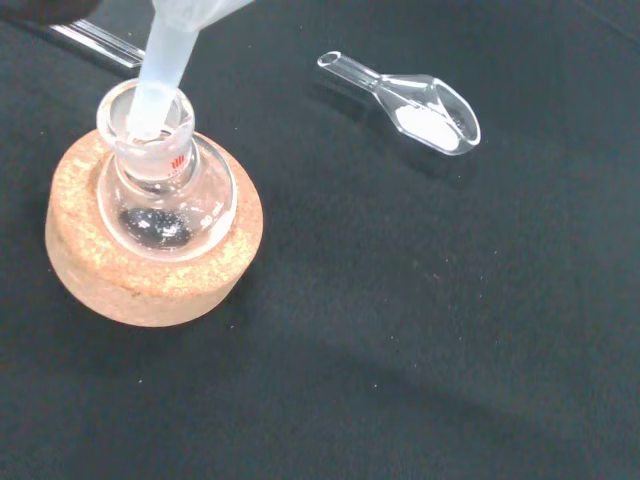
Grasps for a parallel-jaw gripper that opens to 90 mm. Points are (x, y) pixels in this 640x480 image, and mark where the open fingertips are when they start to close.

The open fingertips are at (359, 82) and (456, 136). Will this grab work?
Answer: No

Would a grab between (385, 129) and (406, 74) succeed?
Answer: Yes

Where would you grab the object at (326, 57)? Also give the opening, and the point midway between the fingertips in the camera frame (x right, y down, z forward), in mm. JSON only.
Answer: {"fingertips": [[401, 68], [416, 155]], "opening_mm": 68, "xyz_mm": [51, -77, 361]}

